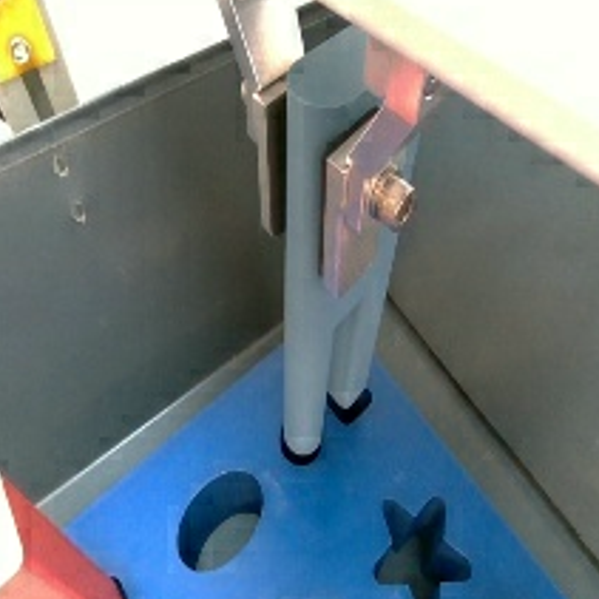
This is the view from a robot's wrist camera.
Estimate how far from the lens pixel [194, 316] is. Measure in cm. 28.7 cm
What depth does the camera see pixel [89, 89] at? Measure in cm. 51.0 cm
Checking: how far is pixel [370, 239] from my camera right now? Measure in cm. 14.4 cm
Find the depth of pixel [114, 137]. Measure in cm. 22.5 cm
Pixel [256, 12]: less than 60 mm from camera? nope
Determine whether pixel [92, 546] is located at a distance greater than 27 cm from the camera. nope
